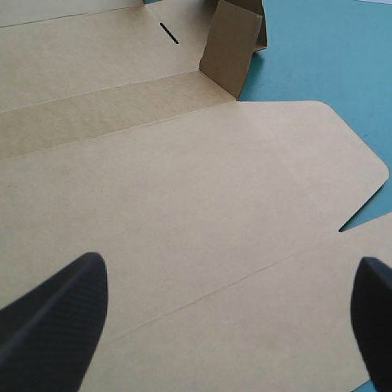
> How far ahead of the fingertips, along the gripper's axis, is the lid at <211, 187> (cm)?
Looks like 24.4 cm.
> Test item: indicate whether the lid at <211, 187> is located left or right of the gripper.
Looks like left.
